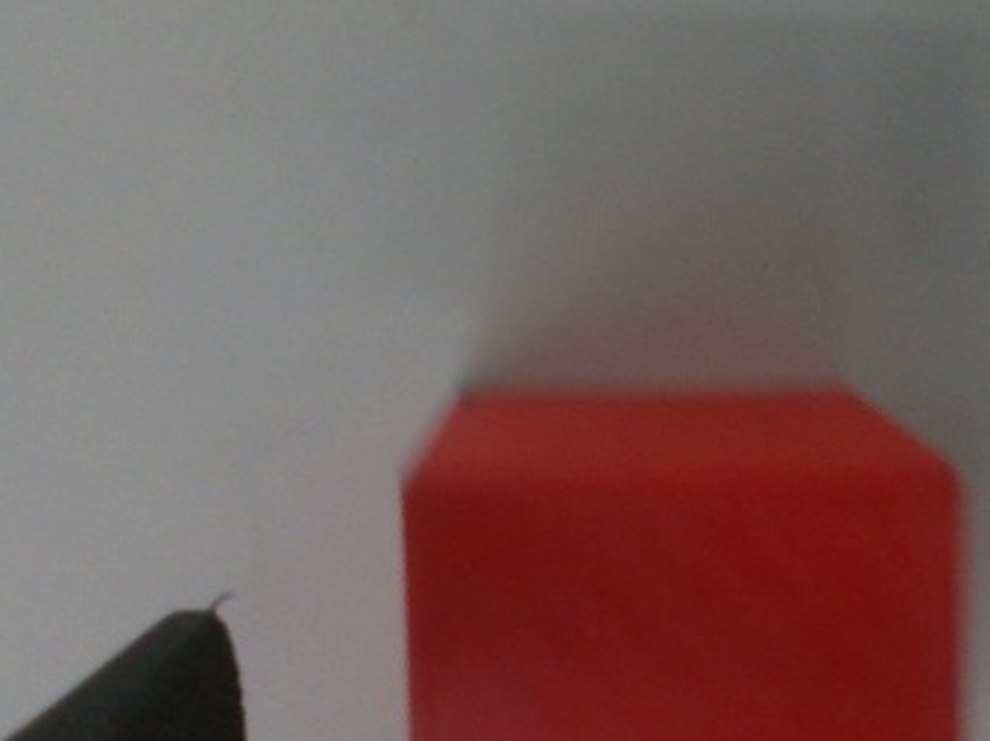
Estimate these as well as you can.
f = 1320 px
Gripper frame: the red cube at x=680, y=639's up/down offset from the tool axis?
=> 0.5 centimeters up
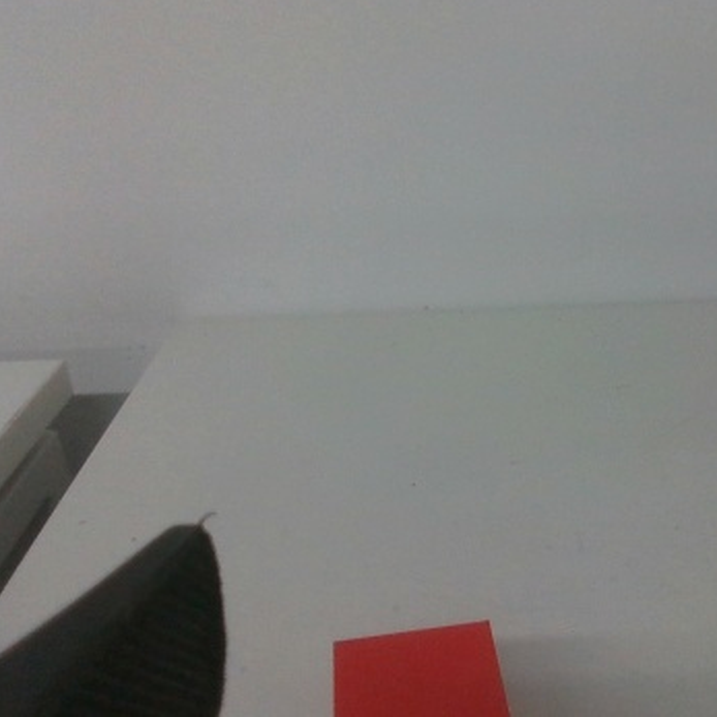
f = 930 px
Gripper frame: the red cube's up/down offset from the tool axis?
=> 12.2 centimeters down
